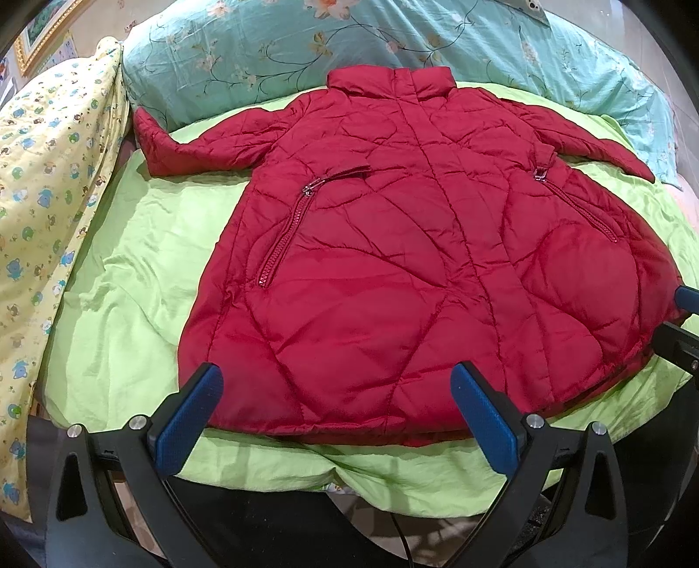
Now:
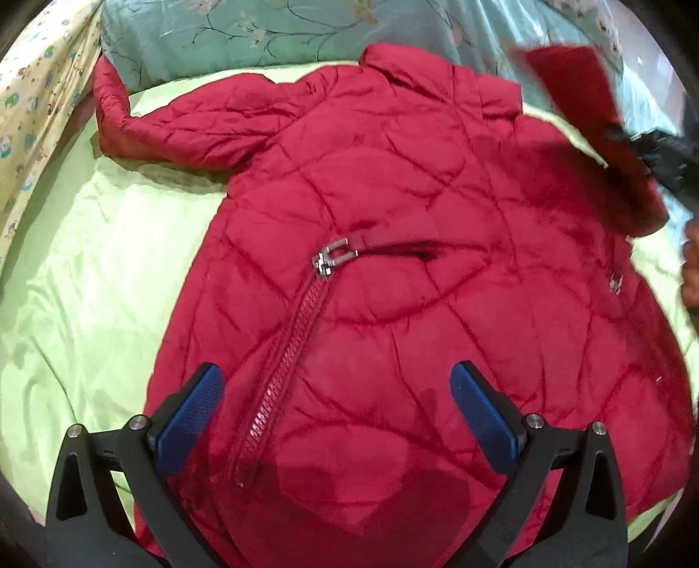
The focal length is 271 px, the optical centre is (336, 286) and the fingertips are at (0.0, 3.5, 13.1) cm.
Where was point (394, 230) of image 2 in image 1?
[342, 167]
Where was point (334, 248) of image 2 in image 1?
[313, 183]
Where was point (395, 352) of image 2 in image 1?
[346, 215]
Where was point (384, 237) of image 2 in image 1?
[337, 170]
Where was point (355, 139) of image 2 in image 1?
[323, 133]
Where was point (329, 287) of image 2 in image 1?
[311, 198]
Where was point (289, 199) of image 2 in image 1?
[288, 168]
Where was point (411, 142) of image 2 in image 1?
[358, 127]
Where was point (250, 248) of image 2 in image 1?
[269, 190]
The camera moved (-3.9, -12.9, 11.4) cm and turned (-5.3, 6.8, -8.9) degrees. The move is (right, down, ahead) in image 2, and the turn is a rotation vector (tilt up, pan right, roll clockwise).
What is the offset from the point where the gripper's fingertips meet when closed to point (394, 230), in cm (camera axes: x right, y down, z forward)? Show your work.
Same point in image 1: (342, 167)
Lens distortion: too large to triangulate
Depth by eye ≈ 16.5 cm
Right of the camera = (x - centre x) * depth / focal length = (394 - 336) * 16.5 / 271 = 3.5 cm
Down from the camera = (y - centre y) * depth / focal length = (230 - 286) * 16.5 / 271 = -3.4 cm
From the fingertips = (right, down, depth) - fingertips = (3.5, -3.4, 16.5) - (0.0, 3.5, 13.1) = (3.5, -6.9, 3.4) cm
If I closed now, would that point be between the fingertips? no
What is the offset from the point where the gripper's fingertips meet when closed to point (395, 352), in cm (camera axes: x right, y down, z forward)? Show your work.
Same point in image 1: (346, 215)
Lens distortion: small
With the camera's turn undone = (346, 215) rotated by (5.3, -6.8, 8.9) degrees = (327, 187)
Shift in y = 187 - 352 = -165 px
Pixels from centre = 187 - 286 = -99 px
Depth = (focal length * move down - pixels from centre * move ahead) / shift = (271 * (-12.9) - (-99) * 11.4) / (-165) = (-3495.9 - (-1128.6)) / (-165) = -2367.3 / (-165) = 14.3 cm
Right of the camera ≈ 3.2 cm
Down from the camera ≈ 3.7 cm
From the fingertips = (right, down, depth) - fingertips = (3.2, 3.7, 14.3) - (0.0, 3.5, 13.1) = (3.2, 0.2, 1.2) cm
If I closed now, would that point be between the fingertips? maybe
